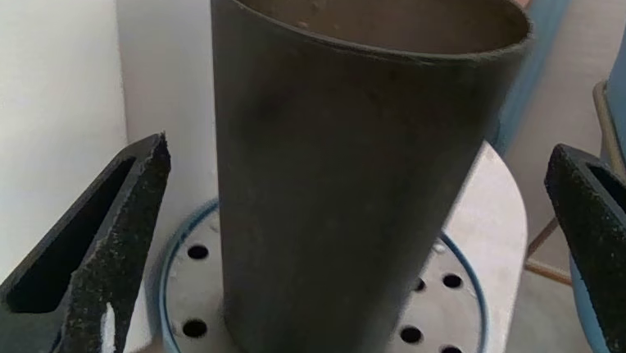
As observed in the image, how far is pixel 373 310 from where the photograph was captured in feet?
0.51

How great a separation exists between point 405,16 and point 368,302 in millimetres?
84

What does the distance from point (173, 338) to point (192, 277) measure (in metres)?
0.03

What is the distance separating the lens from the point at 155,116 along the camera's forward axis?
0.571 feet

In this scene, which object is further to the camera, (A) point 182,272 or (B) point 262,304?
(A) point 182,272

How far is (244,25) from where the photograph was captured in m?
0.11

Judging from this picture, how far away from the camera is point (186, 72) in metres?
0.18

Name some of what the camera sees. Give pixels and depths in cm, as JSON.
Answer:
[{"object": "cup", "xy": [350, 184], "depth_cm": 11.9}]

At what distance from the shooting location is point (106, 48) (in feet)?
0.44

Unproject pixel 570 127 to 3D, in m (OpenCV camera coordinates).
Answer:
(0.548, -0.103, 1.132)

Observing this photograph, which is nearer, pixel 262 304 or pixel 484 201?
pixel 262 304

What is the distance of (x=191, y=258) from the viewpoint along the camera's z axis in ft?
0.70

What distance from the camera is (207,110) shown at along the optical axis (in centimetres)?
19.9

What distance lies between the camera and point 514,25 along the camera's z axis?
133 mm

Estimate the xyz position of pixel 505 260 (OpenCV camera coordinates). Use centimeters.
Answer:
(11.3, 4.9, 31.4)

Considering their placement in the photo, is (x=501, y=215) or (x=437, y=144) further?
(x=501, y=215)

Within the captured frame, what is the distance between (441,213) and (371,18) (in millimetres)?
64

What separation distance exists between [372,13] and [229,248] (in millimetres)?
82
